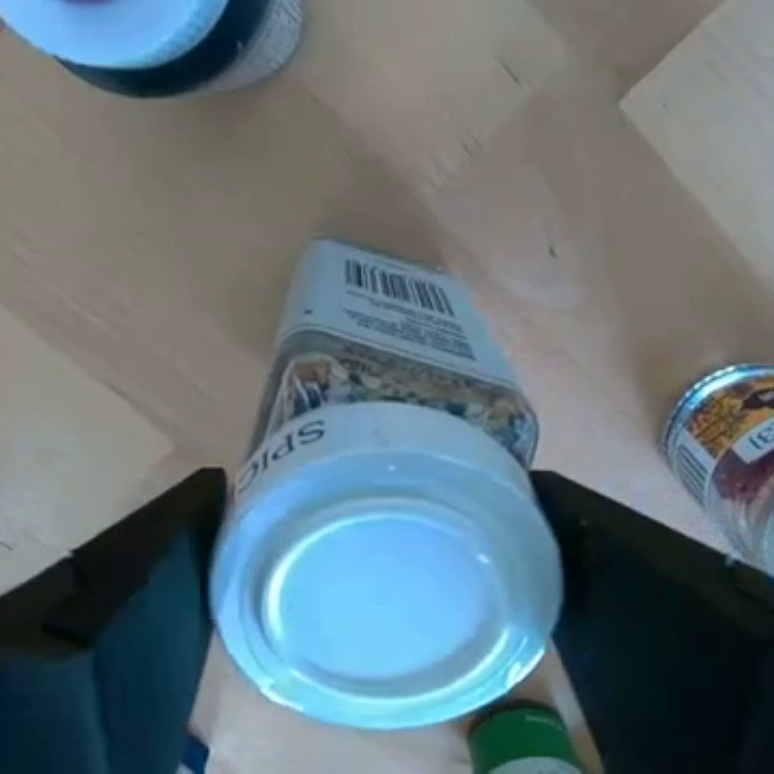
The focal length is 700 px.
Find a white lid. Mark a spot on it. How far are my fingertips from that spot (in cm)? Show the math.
Where the fingertips would meet: at (385, 501), depth ≈ 10.9 cm
White lid: at (385, 572), depth ≈ 8.4 cm
Forward = object depth - fingertip depth = 8.4 - 10.9 = -2.5 cm
Right of the fingertips ≈ -0.2 cm
Down from the fingertips ≈ 0.4 cm
Straight-line distance = sqrt(forward^2 + right^2 + down^2) = sqrt((-2.5)^2 + (-0.2)^2 + 0.4^2) = 2.5 cm
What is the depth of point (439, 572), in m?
0.084
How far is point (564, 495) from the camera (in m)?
0.094
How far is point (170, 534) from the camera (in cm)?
8.1
